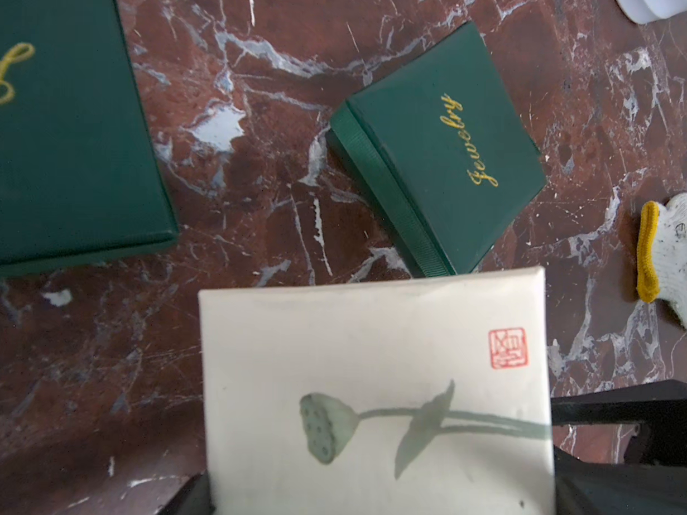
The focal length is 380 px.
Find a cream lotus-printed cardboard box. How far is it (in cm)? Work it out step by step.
Pixel: (380, 447)
Edge pixels: (208, 464), (551, 444)
Apparent size = sqrt((551 - 208)^2 + (464 - 444)^2) = 344 px
True size: about 8.3 cm
Depth = focal length * true size / apparent size = 380 * 8.3 / 344 = 9.2 cm
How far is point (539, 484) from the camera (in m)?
0.089
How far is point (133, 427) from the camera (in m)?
0.129
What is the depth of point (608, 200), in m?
0.302
